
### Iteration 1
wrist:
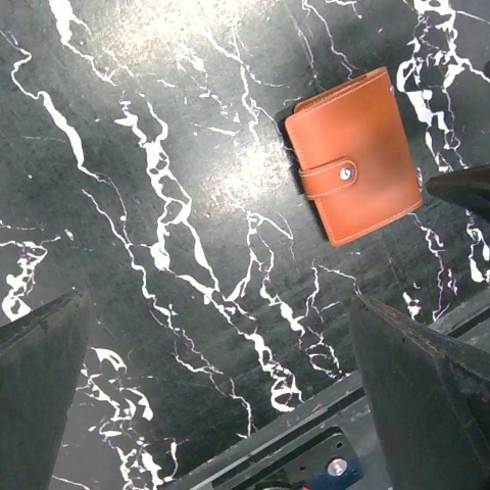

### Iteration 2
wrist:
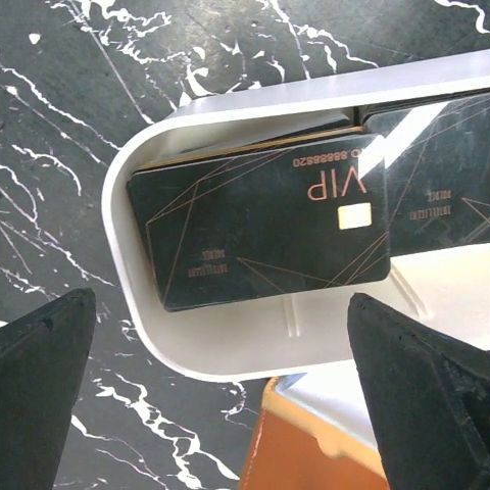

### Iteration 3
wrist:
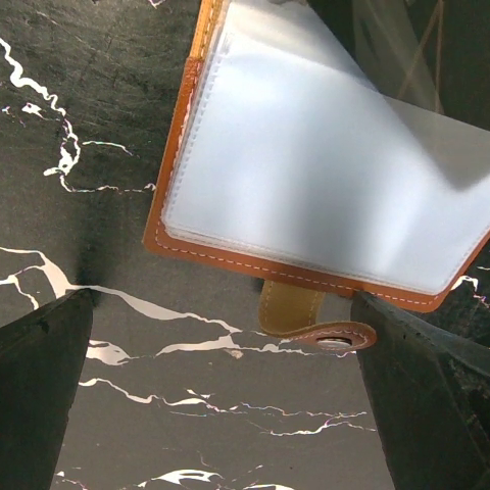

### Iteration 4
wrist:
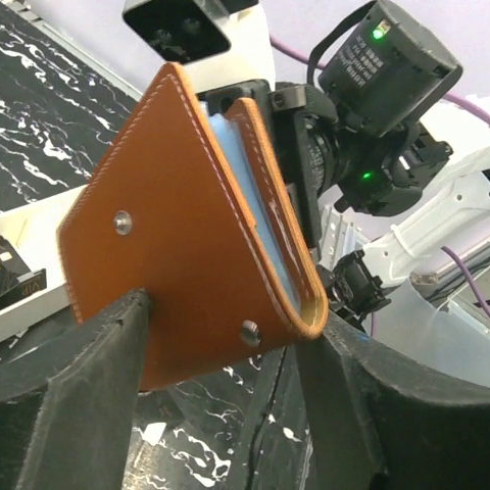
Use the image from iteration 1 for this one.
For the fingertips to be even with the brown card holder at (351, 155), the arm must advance 163 millimeters.
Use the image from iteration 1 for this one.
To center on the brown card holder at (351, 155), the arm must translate right.
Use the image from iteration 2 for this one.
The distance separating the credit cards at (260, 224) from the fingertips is 31 millimeters.
